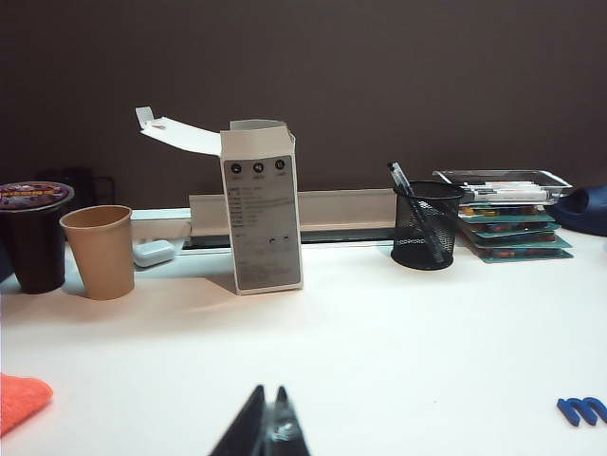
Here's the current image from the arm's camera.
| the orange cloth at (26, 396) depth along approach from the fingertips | 16.0 centimeters |
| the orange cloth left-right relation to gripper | left |
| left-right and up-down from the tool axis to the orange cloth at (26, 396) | 21.2 centimeters to the left, 19.3 centimeters down |
